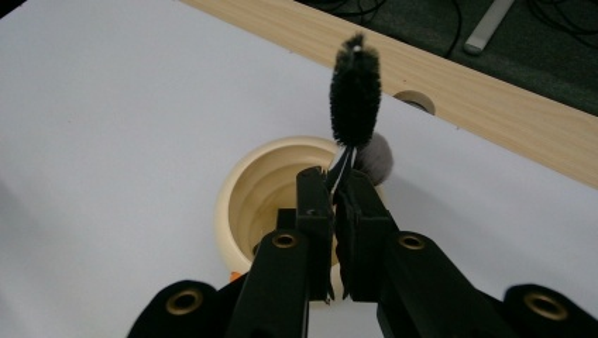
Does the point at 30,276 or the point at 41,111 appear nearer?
the point at 30,276

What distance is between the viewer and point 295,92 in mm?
330

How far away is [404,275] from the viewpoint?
6.3 centimetres

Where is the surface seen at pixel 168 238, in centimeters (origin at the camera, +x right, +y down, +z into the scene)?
(-11.6, 6.2, 27.4)

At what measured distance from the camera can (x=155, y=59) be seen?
14.71 inches

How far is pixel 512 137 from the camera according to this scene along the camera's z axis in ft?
0.995

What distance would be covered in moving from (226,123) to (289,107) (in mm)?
69

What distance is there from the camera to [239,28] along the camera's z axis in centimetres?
38.3

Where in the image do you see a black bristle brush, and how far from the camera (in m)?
[353,92], 0.082 m

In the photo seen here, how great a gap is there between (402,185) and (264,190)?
0.136 meters

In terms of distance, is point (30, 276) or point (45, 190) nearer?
point (30, 276)

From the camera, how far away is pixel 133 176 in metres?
0.305

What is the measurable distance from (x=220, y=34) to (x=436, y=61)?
26.3cm

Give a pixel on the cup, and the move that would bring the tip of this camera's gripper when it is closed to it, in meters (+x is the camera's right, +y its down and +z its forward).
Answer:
(247, 197), offset (-0.041, 0.009, 0.080)

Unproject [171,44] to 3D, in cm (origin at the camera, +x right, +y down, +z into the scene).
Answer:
(-15.9, -15.8, 38.2)

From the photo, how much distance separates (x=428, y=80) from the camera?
34.5 cm

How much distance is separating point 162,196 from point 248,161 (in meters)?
0.147

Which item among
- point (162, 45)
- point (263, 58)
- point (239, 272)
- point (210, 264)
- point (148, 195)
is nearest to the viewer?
point (239, 272)

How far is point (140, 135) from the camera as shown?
327mm
